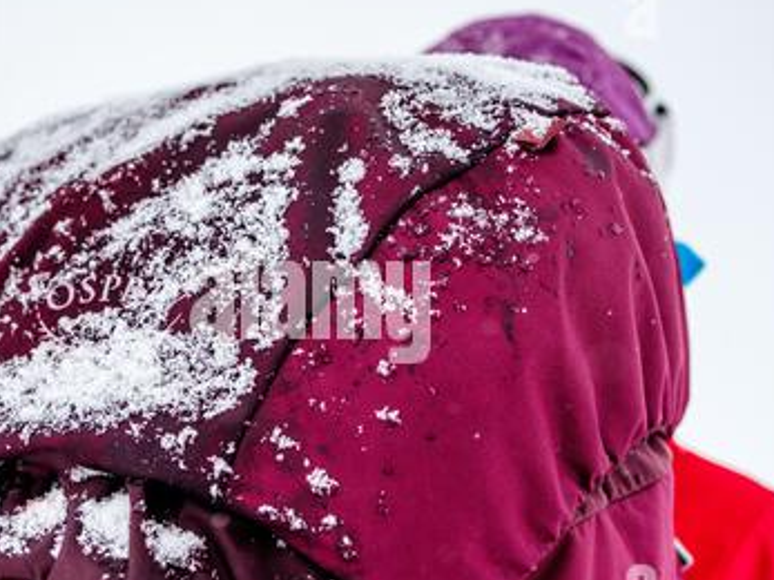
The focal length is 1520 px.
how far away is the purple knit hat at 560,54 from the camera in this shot 1332 millimetres
